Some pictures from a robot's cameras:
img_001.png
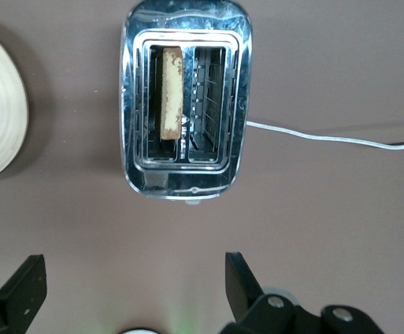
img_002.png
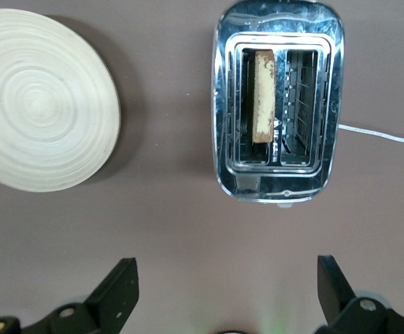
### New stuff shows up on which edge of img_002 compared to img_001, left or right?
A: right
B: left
B

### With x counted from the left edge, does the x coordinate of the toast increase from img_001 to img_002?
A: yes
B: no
A

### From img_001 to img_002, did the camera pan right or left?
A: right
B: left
B

